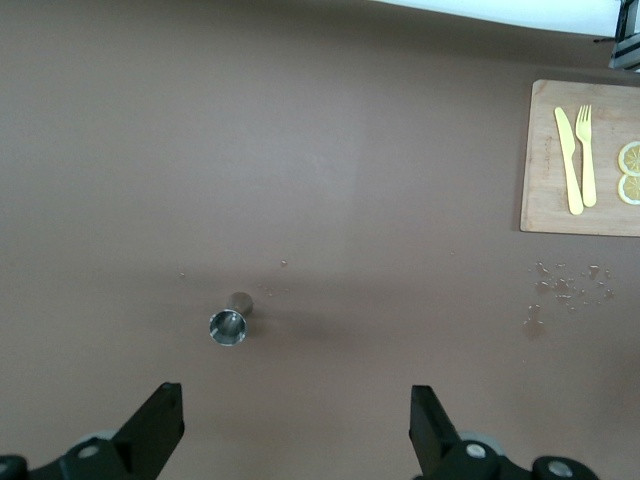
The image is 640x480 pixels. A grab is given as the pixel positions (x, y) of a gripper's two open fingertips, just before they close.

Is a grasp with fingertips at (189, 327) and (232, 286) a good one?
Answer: No

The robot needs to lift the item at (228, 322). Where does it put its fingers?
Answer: [[207, 309], [245, 343]]

